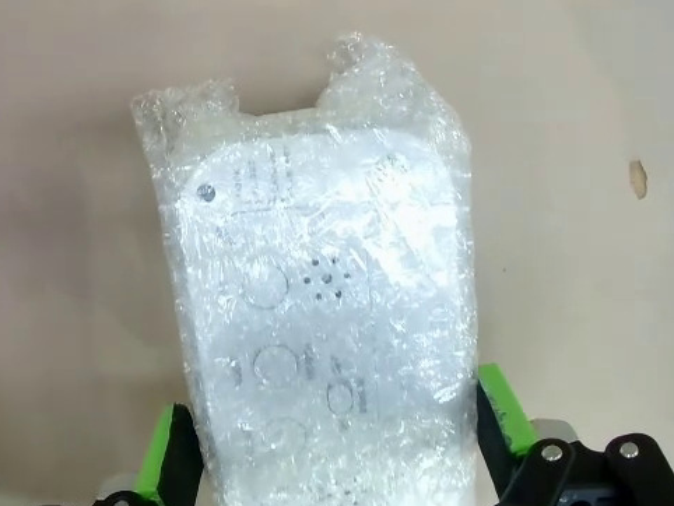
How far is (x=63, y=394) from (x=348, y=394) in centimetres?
12.7

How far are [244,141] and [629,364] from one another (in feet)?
0.64

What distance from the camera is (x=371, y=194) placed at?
0.370 feet

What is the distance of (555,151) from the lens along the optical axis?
0.18 meters

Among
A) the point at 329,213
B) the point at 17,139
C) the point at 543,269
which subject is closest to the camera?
the point at 329,213

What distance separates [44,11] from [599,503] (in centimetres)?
22.3

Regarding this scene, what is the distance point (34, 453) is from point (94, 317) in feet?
0.25

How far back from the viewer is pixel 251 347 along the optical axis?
0.375 feet

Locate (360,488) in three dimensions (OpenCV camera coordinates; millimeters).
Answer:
(7, 62, 124)

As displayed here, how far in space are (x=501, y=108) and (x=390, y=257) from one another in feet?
0.30

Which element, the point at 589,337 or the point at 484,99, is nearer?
the point at 484,99

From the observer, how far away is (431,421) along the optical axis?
125 mm

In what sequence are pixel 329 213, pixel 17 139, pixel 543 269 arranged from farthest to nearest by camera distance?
pixel 543 269 > pixel 17 139 > pixel 329 213

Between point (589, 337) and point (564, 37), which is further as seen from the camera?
point (589, 337)

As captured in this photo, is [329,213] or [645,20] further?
[645,20]

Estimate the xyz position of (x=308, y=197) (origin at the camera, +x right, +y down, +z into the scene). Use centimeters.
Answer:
(-0.6, -1.2, 11.1)

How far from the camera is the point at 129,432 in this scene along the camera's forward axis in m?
0.18

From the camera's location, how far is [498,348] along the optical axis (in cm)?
19.0

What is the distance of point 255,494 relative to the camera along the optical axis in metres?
0.12

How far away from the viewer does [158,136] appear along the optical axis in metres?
0.11

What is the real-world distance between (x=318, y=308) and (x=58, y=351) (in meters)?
0.12

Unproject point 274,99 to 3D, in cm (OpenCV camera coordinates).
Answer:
(-2.1, -5.2, 16.4)

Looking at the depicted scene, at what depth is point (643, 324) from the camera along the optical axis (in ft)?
0.65
